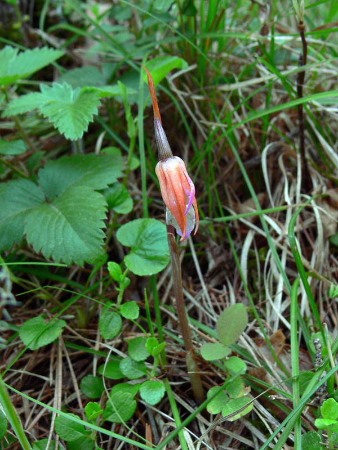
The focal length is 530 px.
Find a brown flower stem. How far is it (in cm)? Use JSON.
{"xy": [300, 106], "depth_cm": 24.9}
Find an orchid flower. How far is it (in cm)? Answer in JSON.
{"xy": [173, 179], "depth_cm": 16.5}
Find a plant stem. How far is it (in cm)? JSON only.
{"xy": [183, 319], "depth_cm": 19.1}
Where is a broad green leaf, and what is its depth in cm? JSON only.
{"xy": [80, 172], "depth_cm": 24.2}
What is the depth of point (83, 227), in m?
0.21
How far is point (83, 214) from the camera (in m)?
0.22
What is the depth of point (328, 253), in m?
0.25
